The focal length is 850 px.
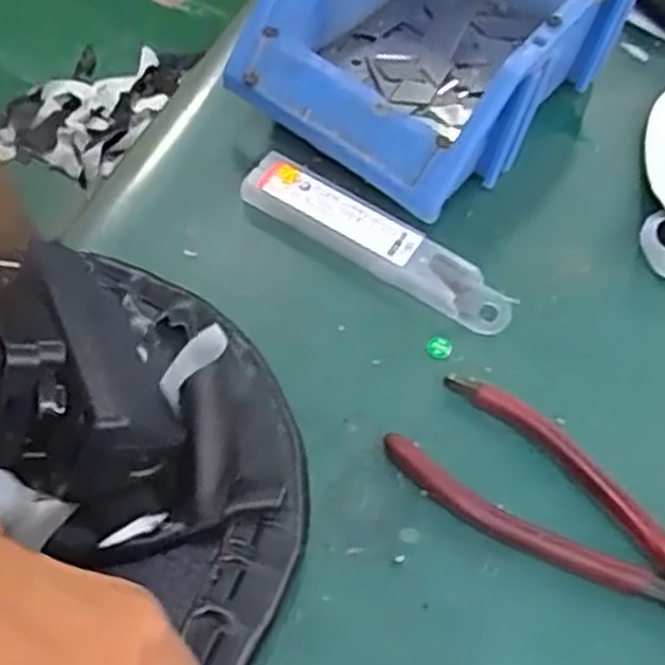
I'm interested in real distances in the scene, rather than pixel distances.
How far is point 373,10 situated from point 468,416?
0.23 metres

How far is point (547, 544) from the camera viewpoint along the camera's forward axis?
30.3 cm

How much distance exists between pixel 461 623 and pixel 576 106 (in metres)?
0.27

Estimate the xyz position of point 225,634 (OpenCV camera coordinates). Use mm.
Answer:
(-31, 86, 235)

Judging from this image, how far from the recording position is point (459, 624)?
29.1cm

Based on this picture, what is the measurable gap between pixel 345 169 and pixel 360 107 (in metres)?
0.03

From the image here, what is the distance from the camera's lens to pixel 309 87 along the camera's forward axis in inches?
14.55

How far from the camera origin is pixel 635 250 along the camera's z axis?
1.313 feet

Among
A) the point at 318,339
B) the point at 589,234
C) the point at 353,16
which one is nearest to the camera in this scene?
the point at 318,339

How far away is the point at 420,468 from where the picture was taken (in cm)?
31.2

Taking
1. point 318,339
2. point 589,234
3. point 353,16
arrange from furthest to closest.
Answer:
point 353,16 → point 589,234 → point 318,339

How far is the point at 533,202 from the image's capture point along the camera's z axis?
404mm

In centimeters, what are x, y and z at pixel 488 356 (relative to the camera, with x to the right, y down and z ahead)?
(6.4, 1.0, 35.2)

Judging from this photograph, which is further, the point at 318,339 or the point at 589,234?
the point at 589,234

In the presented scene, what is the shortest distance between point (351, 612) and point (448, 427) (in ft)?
0.27

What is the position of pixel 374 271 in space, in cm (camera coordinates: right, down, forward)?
(1.7, -2.6, 36.4)

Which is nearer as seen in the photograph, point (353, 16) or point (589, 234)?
point (589, 234)

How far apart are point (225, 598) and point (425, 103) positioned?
0.27 m

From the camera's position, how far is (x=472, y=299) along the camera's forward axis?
14.21 inches

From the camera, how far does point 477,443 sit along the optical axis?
0.33 metres

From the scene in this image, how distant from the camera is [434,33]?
450mm

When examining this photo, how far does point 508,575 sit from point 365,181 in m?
0.17
